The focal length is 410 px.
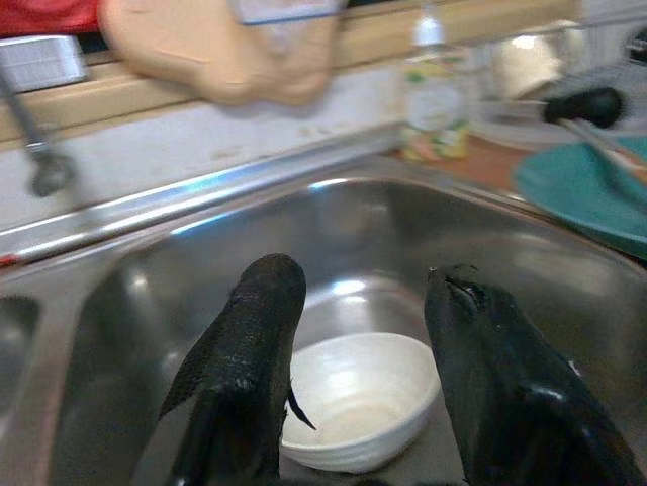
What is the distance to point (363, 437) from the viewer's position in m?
0.283

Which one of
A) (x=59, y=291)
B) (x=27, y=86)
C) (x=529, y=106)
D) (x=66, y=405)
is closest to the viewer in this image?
(x=66, y=405)

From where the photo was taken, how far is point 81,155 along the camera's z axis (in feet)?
1.509

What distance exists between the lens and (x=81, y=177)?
0.466m

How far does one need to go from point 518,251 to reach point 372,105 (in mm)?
330

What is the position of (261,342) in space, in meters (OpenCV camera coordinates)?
(-0.011, 0.016, 0.067)

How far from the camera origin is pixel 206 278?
452mm

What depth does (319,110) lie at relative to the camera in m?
0.554

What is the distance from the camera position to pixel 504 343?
0.217ft

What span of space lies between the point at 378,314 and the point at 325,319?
2.50 inches

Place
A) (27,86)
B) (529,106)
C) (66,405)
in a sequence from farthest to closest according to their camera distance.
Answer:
(529,106)
(27,86)
(66,405)

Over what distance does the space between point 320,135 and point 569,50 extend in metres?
0.332

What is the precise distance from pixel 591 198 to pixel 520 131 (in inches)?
8.55

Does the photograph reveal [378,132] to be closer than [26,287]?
No

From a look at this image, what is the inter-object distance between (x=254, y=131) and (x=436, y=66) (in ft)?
0.770

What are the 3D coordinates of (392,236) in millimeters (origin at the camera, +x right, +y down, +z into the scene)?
(77, -10, 480)

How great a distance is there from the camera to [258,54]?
0.480 metres

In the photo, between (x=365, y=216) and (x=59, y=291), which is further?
(x=365, y=216)

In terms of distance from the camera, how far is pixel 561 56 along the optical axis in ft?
1.680

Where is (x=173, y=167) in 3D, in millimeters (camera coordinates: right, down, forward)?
(-189, -95, 503)

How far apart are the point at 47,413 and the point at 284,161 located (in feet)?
1.249

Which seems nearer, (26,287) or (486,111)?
(26,287)

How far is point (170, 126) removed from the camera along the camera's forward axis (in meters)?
0.486
